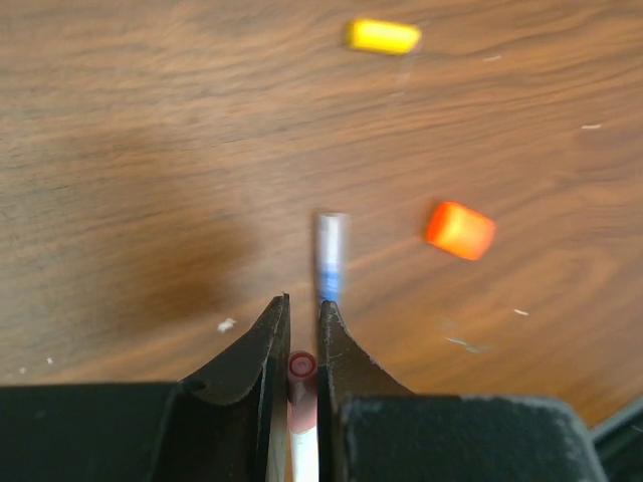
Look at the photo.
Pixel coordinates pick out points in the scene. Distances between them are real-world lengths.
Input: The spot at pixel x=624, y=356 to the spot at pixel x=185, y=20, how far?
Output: approx. 44.3 cm
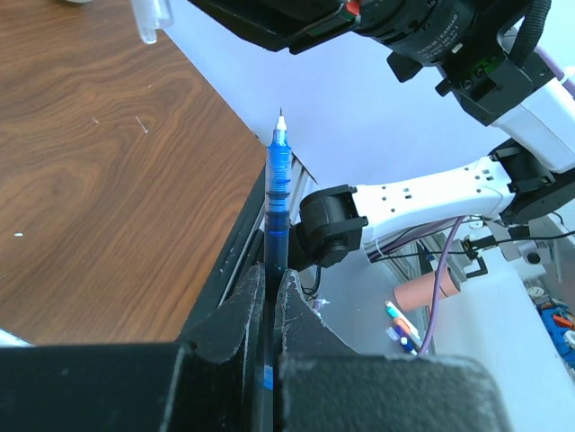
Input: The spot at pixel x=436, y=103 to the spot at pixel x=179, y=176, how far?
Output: approx. 47.5 cm
